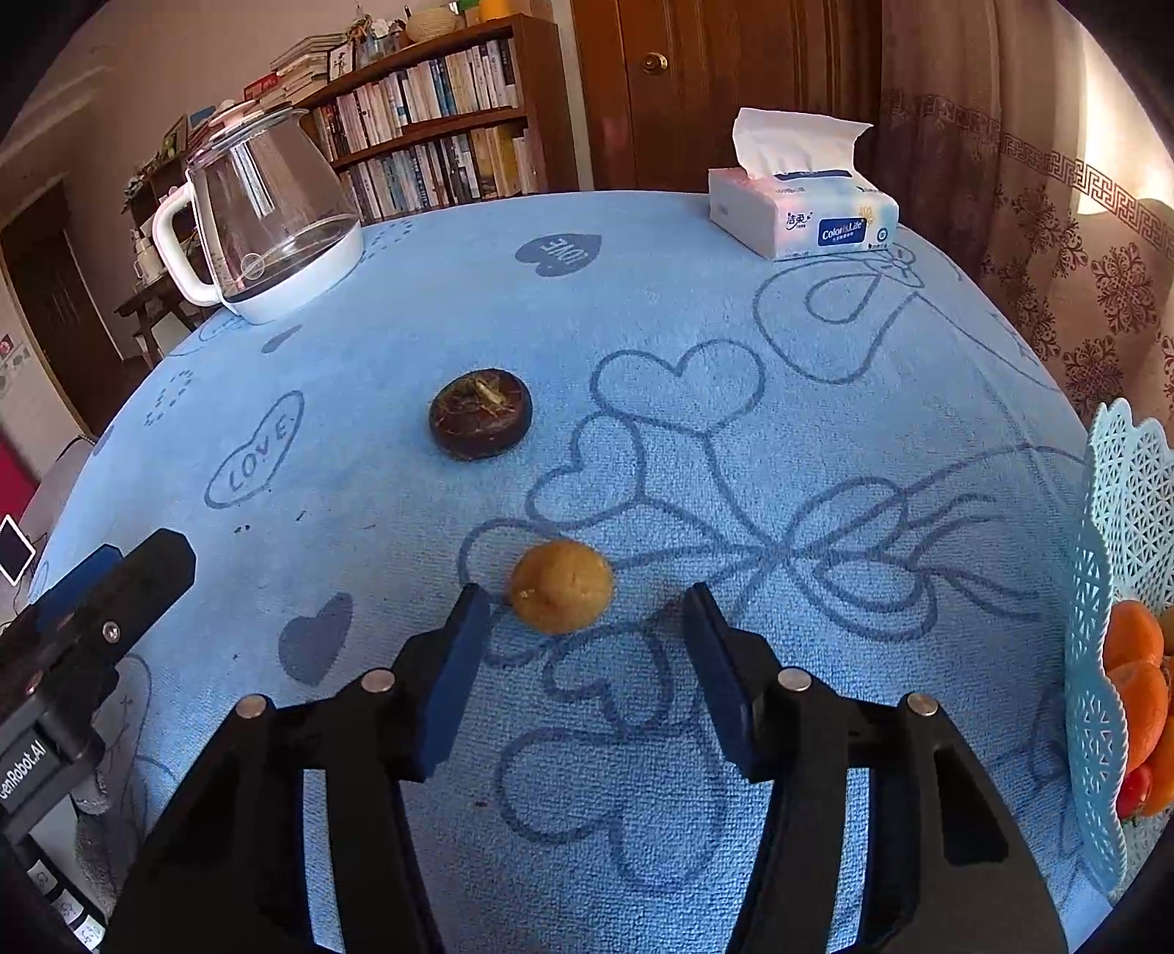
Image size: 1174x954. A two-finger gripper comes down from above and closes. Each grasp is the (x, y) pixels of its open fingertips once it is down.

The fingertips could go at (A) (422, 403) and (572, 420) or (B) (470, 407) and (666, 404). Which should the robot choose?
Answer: A

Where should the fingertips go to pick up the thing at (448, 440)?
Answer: [[412, 452], [556, 393]]

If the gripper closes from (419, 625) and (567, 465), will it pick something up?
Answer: No

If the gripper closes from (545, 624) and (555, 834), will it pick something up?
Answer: No

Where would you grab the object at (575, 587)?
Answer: [[561, 671], [564, 534]]

